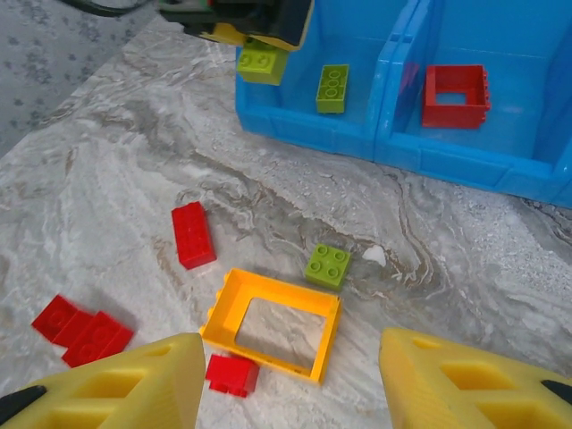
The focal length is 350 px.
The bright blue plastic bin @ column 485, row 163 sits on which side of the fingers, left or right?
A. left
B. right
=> B
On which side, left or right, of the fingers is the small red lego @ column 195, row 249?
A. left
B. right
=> A
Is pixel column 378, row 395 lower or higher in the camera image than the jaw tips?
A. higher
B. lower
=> B
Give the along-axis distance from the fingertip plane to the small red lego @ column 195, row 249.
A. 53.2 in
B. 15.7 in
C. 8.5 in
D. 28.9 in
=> C
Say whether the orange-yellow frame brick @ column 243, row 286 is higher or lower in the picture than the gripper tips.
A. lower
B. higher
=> B
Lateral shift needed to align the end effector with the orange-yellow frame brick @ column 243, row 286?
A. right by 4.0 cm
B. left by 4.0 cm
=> B
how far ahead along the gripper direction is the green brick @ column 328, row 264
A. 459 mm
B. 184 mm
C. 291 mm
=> B
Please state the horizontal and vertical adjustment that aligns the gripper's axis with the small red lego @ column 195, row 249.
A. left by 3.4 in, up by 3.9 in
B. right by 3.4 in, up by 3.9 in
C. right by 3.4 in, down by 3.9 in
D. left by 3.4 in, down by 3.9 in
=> D
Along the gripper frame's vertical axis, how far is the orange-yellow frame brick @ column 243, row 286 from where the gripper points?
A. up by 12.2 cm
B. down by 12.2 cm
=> B
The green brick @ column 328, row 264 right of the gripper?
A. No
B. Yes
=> B
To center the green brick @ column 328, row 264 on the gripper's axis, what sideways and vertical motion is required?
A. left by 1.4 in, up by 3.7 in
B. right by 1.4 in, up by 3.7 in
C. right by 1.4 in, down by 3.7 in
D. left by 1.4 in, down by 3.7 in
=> C
